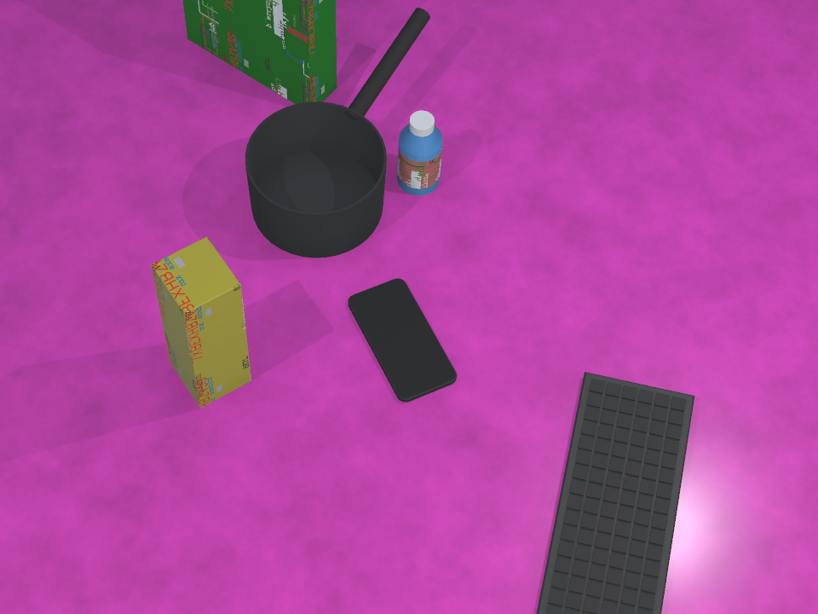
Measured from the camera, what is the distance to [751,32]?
212.2 cm

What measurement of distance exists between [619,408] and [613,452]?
2.24 inches

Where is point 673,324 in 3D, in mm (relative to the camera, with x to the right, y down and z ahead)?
(318, 21, 1872)

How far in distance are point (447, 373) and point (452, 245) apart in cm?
18.6

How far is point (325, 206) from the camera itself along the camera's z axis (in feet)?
6.369

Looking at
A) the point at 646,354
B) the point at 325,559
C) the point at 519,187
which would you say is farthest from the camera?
the point at 519,187

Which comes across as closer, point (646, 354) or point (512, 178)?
point (646, 354)

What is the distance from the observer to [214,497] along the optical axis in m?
1.733

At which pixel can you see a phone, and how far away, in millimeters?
(401, 340), 1838 millimeters

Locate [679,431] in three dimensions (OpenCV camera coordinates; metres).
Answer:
(0.309, 0.142, 1.777)

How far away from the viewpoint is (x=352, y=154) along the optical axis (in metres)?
1.975

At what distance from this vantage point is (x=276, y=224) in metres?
1.867

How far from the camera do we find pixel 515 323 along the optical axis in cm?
186.5

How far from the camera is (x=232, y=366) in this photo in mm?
1758

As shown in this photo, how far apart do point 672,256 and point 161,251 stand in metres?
0.629

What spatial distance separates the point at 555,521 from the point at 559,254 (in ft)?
1.193

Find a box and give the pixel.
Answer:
(203,321)

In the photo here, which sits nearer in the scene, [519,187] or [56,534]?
[56,534]

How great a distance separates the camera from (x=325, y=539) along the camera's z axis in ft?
5.613
